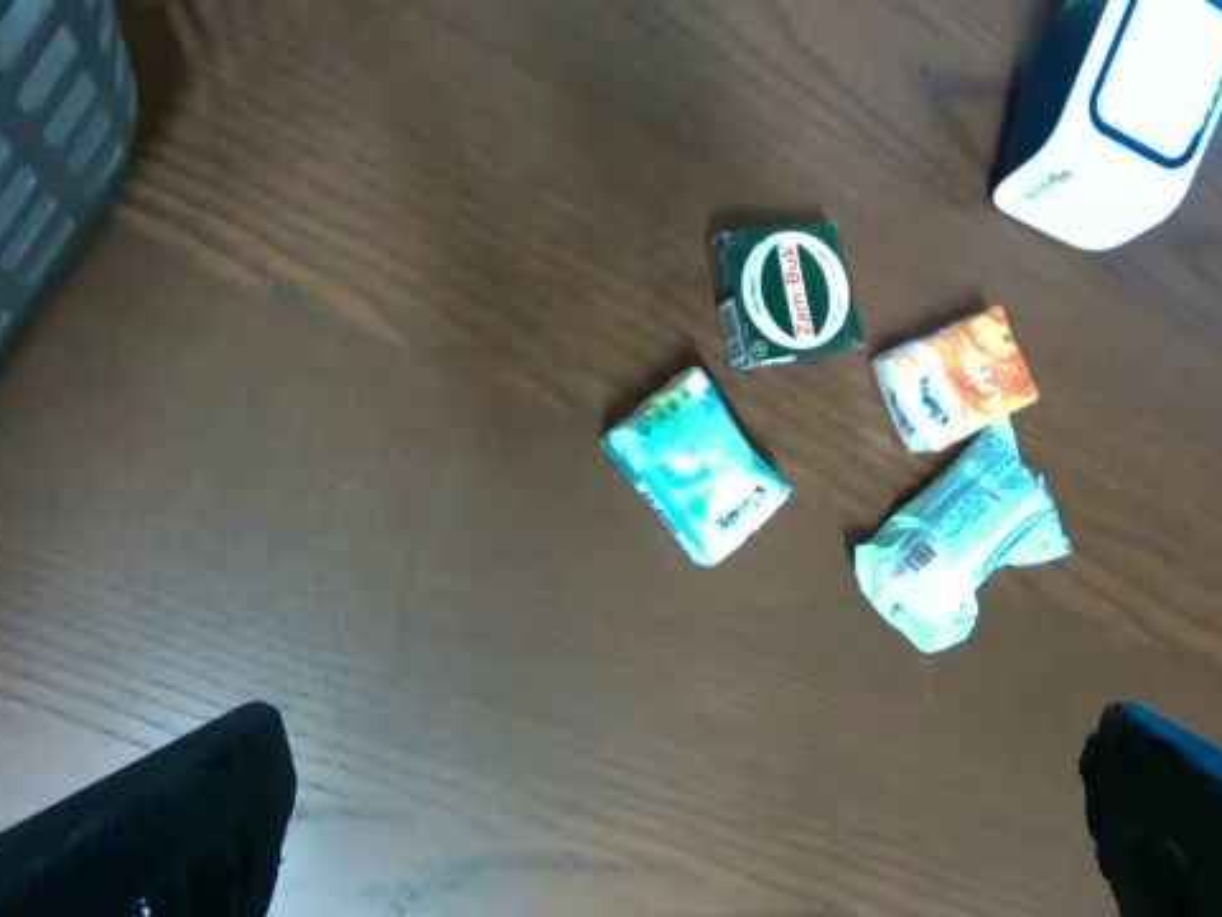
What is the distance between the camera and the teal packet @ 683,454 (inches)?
14.0 in

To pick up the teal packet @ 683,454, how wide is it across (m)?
0.050 m

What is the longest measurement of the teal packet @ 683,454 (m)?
0.076 m

